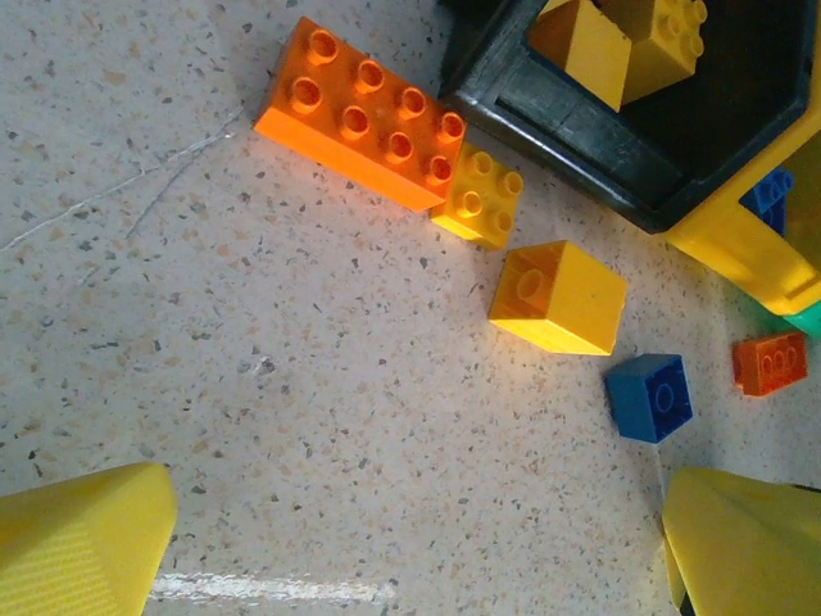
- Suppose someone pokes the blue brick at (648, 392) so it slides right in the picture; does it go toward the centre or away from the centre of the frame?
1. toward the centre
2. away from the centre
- 2. away from the centre
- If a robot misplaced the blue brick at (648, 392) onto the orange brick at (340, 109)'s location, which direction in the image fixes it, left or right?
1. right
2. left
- 1. right
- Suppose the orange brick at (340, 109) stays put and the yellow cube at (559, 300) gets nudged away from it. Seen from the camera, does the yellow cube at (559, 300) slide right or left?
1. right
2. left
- 1. right
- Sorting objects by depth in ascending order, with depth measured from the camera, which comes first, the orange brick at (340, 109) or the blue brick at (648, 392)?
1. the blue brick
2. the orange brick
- 2. the orange brick
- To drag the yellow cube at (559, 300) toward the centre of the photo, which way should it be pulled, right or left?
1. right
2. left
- 2. left
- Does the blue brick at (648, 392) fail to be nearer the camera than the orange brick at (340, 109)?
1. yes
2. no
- 1. yes
